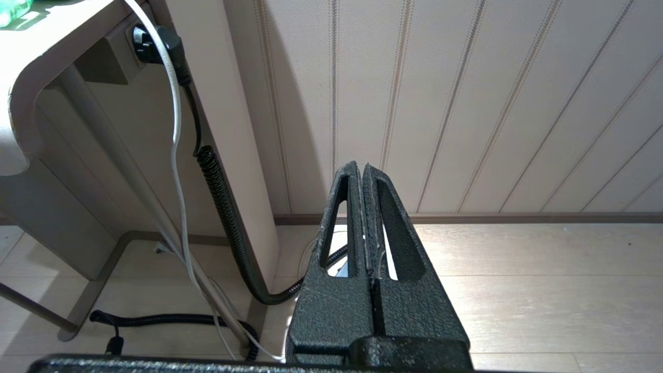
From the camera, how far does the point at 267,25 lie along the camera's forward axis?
544mm

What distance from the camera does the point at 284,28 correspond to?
1.801 ft

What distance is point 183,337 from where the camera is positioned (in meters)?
0.879

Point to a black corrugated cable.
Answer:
[222, 207]
